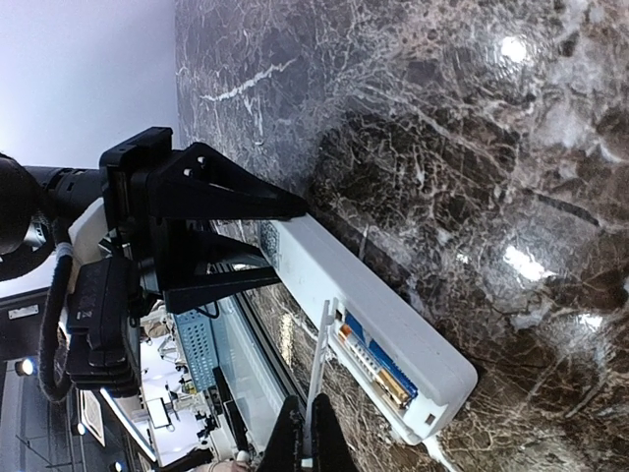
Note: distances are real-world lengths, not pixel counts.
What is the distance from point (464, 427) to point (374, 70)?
137 millimetres

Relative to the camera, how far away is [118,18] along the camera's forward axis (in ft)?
1.62

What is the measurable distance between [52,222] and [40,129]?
1.945 feet

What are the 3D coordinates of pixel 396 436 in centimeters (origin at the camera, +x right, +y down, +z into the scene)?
(4.6, 10.1, 14.6)

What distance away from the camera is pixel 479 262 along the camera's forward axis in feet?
0.29

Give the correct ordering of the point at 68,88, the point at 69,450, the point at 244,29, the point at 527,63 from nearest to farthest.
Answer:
the point at 527,63 → the point at 244,29 → the point at 68,88 → the point at 69,450

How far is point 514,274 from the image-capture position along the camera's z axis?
79 mm

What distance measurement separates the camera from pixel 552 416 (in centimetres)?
6.9

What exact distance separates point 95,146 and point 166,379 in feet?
10.62

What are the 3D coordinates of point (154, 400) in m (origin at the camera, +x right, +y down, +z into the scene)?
(-1.540, 1.677, 2.933)

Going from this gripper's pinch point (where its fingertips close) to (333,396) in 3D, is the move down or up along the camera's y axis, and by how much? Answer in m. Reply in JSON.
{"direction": "down", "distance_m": 0.055}

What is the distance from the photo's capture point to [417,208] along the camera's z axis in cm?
10.9

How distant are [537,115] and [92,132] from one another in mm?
756

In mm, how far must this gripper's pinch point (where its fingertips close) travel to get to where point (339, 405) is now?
124

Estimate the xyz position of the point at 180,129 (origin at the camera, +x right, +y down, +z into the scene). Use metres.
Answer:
(-0.248, -0.213, 0.614)

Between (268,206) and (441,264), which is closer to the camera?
(441,264)

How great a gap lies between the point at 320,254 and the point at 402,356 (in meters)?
0.06

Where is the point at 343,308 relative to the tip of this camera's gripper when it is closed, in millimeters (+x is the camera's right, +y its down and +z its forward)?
(14, -24, 33)

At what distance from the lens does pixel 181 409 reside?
2.94 meters

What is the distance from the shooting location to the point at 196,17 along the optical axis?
1.168 ft

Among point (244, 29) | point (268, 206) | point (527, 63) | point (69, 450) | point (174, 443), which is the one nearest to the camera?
point (527, 63)

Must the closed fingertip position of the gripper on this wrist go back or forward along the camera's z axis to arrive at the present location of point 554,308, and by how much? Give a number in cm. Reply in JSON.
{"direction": "back", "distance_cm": 2.5}

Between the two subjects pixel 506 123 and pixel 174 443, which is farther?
pixel 174 443

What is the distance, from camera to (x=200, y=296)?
18.1 centimetres

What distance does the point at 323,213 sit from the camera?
0.17 meters

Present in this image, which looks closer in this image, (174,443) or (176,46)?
(176,46)

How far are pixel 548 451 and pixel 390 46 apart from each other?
0.464 ft
